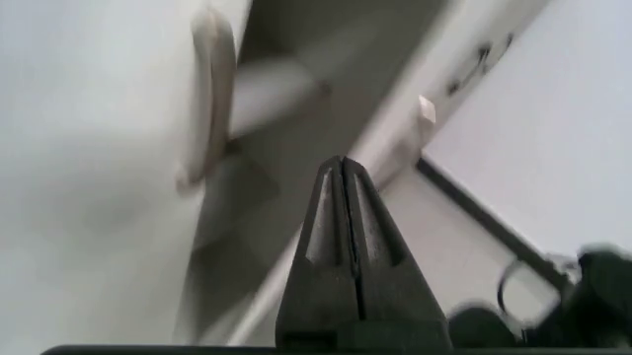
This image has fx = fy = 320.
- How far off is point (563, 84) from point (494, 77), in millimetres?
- 195 mm.
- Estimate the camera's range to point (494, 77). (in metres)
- 1.057 m.
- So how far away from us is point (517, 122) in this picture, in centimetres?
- 106.5 cm.
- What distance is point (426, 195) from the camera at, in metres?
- 1.323 m.
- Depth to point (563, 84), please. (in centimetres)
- 95.0 cm.
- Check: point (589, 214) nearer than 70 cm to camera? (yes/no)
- No.
